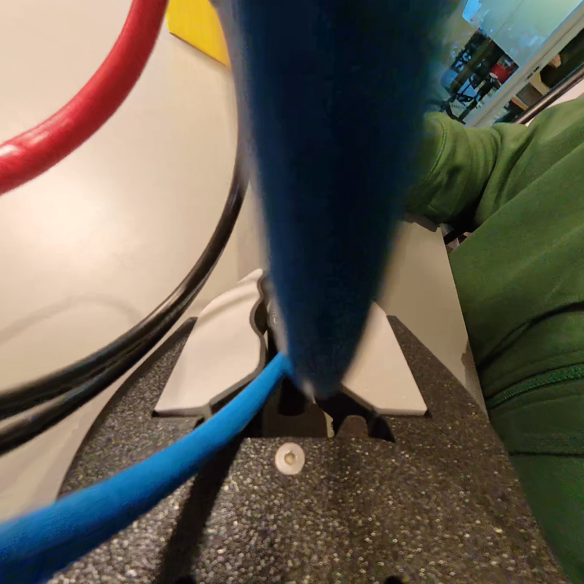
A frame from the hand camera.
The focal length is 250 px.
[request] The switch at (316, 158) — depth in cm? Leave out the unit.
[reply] 3.8
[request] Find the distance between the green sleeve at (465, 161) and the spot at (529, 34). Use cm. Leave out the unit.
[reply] 363.8
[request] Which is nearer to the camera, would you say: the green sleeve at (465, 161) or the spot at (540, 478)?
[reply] spot at (540, 478)
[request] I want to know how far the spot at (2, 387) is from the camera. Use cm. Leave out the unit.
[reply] 11.2
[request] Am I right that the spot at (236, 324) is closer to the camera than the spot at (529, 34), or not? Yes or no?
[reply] Yes.
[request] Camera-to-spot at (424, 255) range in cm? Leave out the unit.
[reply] 29.8
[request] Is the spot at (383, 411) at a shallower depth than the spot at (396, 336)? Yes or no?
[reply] Yes.
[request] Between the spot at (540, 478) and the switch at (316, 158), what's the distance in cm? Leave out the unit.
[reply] 26.2
